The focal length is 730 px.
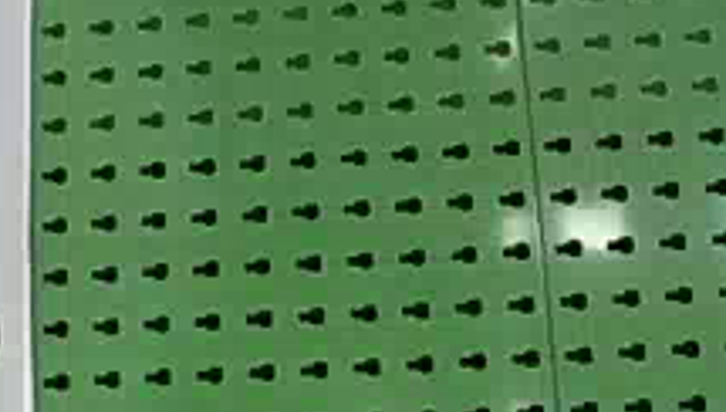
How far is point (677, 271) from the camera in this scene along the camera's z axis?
2.175ft

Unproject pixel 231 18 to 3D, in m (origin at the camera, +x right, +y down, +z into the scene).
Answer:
(-0.124, -0.176, 0.666)

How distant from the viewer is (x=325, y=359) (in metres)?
0.651

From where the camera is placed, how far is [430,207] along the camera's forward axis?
66.1 centimetres

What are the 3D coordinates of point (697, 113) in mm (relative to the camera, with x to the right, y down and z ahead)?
(300, -85, 671)

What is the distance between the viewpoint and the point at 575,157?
0.667 metres

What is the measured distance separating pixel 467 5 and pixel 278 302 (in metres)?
0.322

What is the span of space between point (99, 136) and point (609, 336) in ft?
1.599

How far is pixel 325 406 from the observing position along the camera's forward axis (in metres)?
0.649

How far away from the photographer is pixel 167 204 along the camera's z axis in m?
0.654

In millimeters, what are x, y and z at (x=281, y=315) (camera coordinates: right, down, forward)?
(-73, 96, 652)

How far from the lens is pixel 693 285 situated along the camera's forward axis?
66.3 centimetres

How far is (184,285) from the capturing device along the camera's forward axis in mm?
651

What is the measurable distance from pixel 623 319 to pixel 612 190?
11.2cm

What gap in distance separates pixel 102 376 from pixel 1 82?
27.4 cm

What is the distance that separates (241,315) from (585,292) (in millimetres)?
302

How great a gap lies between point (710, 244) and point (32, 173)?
0.612m

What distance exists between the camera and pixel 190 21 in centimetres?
66.4
